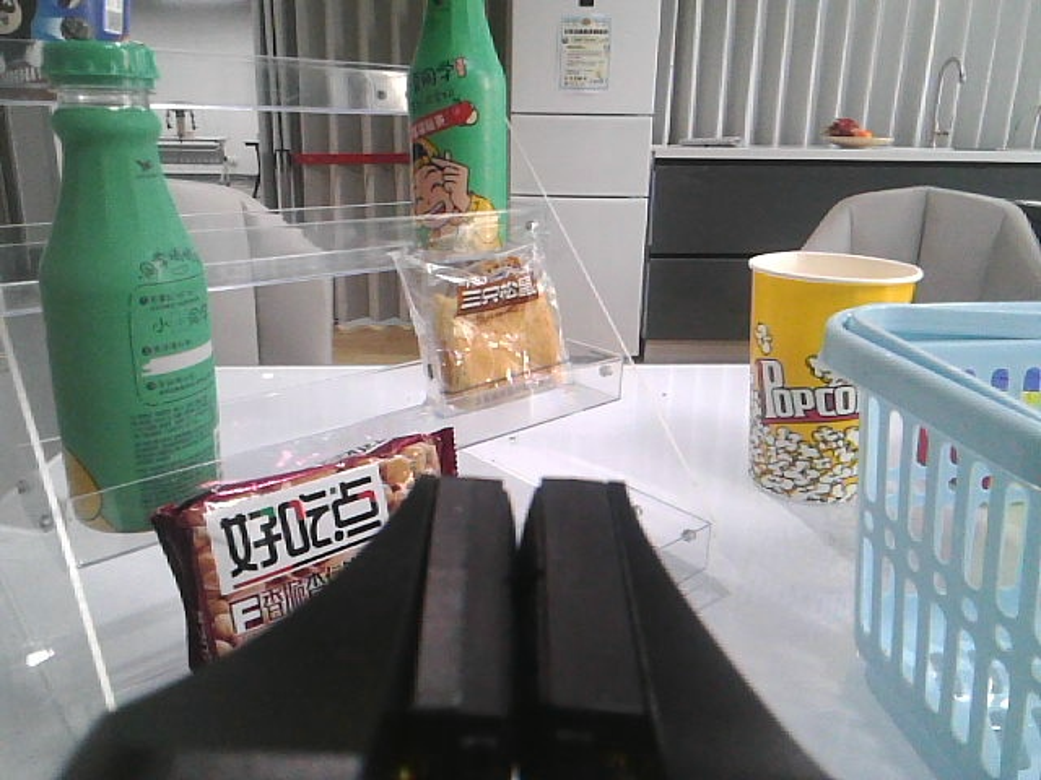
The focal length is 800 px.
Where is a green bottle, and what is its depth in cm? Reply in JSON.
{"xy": [129, 294], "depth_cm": 32.5}
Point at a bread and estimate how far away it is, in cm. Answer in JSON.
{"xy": [482, 320], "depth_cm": 48.8}
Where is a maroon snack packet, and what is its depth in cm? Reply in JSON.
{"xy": [300, 546], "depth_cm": 34.4}
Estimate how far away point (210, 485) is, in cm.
35.8
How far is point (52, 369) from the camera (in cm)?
34.2
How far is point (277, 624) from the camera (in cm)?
7.6
